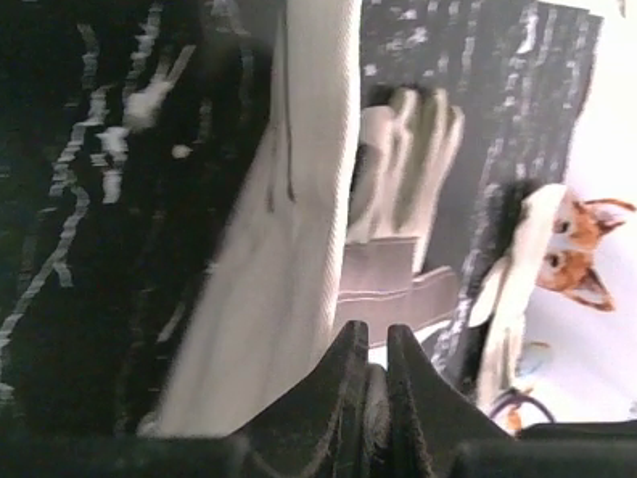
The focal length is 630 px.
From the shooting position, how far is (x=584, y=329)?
0.815m

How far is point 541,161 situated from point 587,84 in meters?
0.171

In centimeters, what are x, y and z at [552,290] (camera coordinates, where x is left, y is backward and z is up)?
(-32.2, -83.9, -7.1)

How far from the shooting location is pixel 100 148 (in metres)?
0.220

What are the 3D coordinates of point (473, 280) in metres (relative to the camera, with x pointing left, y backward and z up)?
(-0.147, -0.584, -0.039)

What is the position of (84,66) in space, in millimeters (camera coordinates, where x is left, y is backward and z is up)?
(73, -208, 54)

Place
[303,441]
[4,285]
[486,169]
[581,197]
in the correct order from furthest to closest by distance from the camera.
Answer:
[581,197] → [486,169] → [4,285] → [303,441]

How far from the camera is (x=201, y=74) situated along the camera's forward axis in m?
0.248

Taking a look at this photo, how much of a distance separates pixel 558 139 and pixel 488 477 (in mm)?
747

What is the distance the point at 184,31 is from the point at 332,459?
20.0cm

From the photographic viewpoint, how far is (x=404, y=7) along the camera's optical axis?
1.164ft

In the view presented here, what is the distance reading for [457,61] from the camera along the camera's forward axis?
0.431 metres

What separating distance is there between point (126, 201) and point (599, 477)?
0.222m

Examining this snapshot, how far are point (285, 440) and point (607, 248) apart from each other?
818mm

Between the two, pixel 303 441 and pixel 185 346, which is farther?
pixel 185 346

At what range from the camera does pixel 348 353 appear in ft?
0.385

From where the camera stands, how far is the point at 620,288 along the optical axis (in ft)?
2.593

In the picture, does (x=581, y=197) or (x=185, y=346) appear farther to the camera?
(x=581, y=197)

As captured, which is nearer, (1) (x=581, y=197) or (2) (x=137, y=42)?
(2) (x=137, y=42)

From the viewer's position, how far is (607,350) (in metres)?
0.798

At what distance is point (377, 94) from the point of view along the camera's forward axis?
35.6cm

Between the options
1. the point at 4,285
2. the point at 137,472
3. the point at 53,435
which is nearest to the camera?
the point at 137,472

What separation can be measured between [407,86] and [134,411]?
239mm
